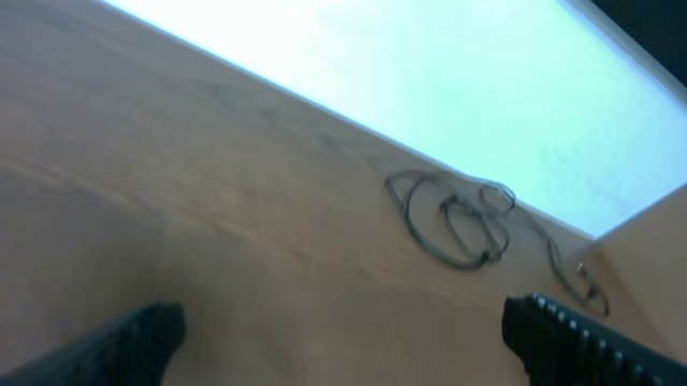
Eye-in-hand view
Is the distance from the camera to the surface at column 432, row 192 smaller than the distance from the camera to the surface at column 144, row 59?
no
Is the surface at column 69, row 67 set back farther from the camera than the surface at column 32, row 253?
yes
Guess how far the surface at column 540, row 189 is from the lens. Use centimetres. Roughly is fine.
82
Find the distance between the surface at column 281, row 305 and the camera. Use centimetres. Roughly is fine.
35
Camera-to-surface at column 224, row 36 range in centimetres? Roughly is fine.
55
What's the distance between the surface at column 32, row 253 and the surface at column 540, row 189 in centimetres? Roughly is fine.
90
